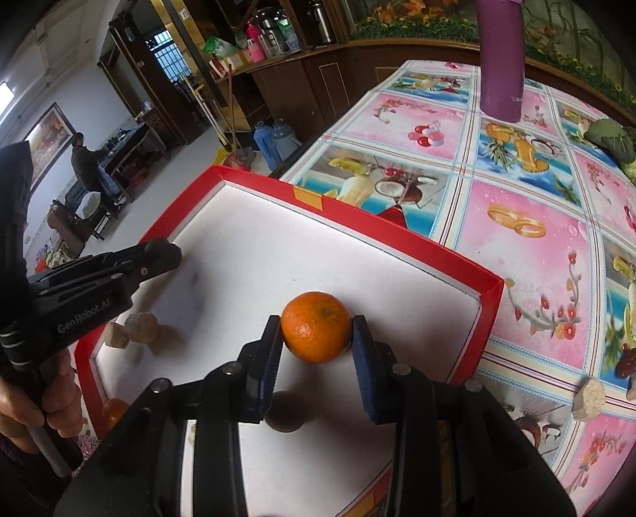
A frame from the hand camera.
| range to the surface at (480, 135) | 197 mm |
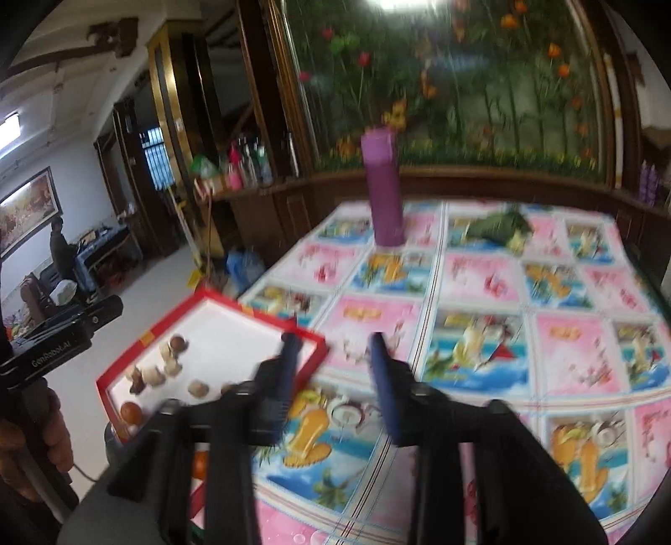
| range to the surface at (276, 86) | 1360 mm |
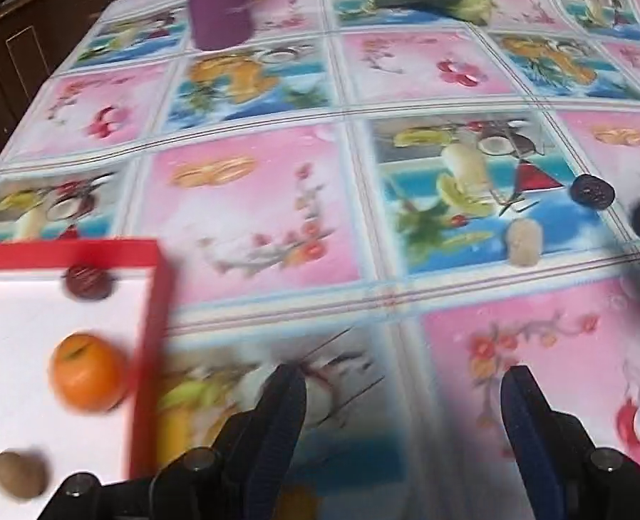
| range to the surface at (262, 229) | 231 mm |
